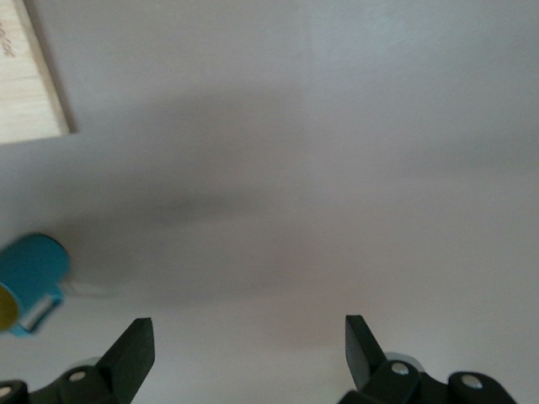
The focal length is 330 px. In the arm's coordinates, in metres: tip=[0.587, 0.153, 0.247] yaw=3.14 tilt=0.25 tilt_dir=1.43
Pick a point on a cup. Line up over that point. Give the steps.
Cup: pixel (34, 263)
Going straight down, the gripper lands at: (267, 180)
Gap right in the picture ≈ -0.281 m
Gap up in the picture ≈ -0.088 m
Picture right, in the arm's axes = (cos(yaw), sin(yaw)) = (cos(3.14), sin(3.14)) = (-1.000, 0.002)
Picture up, in the arm's axes = (-sin(yaw), cos(yaw)) = (-0.002, -1.000)
Move = gap right × picture right + gap up × picture up = -0.281 × (-1.000, 0.002) + (-0.088) × (-0.002, -1.000) = (0.281, 0.087) m
Goal = tip + move = (0.587, 0.153) + (0.281, 0.087) = (0.868, 0.240) m
Distance to move = √(0.281² + 0.087²) = 0.294 m
Lined up to begin with (within 0.02 m)? 0.294 ≥ 0.02, so no
